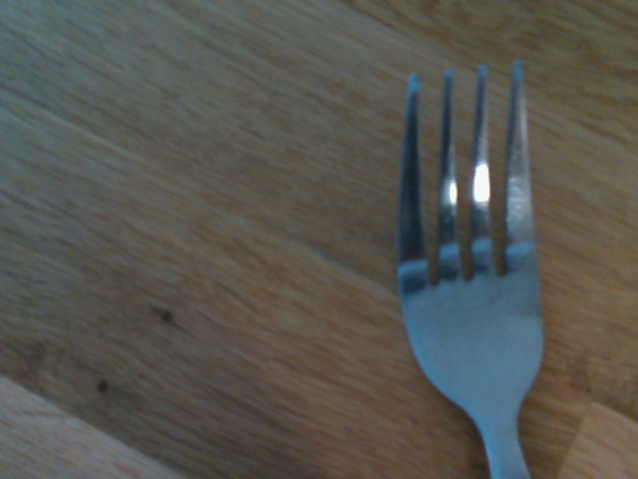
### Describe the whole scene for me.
A shiny metal fork with four tines lies on a brown wooden surface, with its tines pointing toward the top of the photo. The wood has visible grain and a couple of small dark spots on the left. The end of the handle is cut off at the bottom edge.

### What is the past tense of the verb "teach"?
The past tense of "teach" is "taught".

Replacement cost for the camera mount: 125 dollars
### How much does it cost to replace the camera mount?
Replacing the camera mount costs 125 dollars.

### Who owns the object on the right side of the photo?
The photo can't tell us who owns it.

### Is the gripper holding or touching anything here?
No gripper is visible in the photo, and nothing can be seen being held or touched by one.

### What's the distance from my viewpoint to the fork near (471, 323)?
~16.4 centimeters

